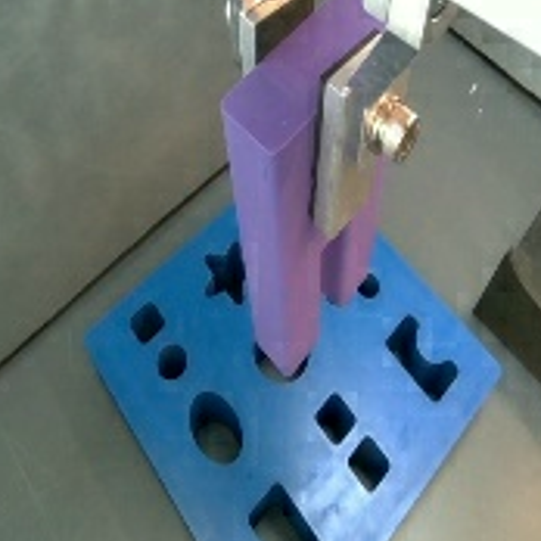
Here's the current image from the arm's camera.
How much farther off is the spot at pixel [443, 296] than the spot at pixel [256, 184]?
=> 12.5 inches
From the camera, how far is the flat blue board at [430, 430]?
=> 13.7 inches
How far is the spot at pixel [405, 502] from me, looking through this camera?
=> 12.9 inches
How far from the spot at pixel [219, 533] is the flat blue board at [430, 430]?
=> 6.2 inches
